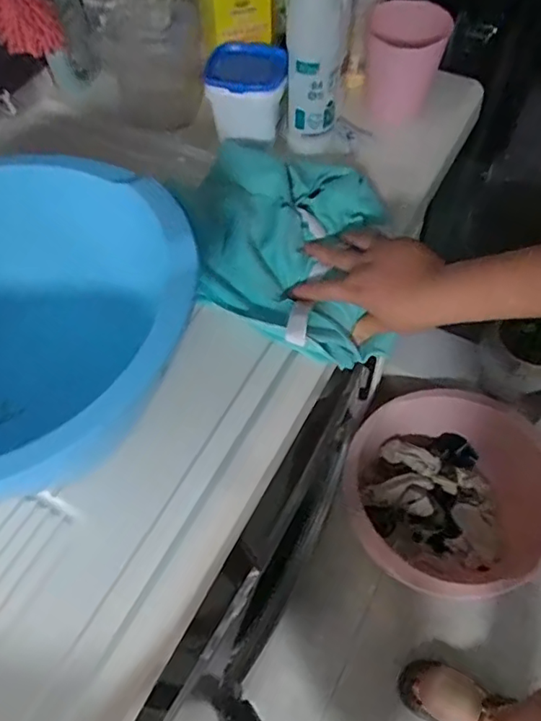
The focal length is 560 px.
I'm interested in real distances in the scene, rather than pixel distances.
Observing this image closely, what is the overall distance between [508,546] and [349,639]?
1.407ft

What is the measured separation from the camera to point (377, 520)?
4.350 ft

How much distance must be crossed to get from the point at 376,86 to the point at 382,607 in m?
1.04

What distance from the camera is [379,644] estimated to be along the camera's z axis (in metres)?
1.23

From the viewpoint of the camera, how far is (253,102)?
65.3 cm

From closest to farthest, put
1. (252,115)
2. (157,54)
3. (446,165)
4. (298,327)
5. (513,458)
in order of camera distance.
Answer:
1. (298,327)
2. (252,115)
3. (157,54)
4. (446,165)
5. (513,458)

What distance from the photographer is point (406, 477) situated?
4.451 ft

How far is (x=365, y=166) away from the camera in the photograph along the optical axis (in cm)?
73.8

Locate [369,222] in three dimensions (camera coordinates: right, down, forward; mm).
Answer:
(112, -156, 631)

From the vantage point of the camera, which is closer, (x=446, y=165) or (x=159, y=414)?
(x=159, y=414)

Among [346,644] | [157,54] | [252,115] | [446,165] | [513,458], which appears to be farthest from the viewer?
[513,458]

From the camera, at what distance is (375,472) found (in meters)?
1.36

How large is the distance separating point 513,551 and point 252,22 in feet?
4.00

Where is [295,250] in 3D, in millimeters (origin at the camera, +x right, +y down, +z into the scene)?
(27, -120, 608)

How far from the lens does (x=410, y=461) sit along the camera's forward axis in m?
1.37

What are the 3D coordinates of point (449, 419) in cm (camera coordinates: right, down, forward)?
(44.2, 14.5, 138.0)

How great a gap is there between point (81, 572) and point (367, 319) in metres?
0.38

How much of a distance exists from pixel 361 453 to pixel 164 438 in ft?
2.88

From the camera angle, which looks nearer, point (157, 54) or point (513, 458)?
point (157, 54)

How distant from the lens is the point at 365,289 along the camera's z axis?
54.2 cm

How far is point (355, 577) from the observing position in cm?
123.1

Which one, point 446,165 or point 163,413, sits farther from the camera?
point 446,165

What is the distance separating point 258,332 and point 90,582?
0.974ft
